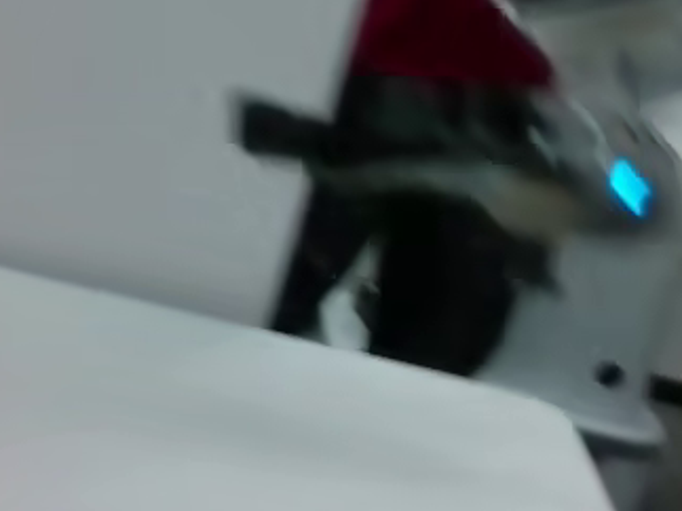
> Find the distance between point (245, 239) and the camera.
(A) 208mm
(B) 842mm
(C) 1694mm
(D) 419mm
(B)
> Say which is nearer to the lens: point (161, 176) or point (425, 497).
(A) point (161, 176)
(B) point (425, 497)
(B)
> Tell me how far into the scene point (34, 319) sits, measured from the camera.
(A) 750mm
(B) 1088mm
(A)
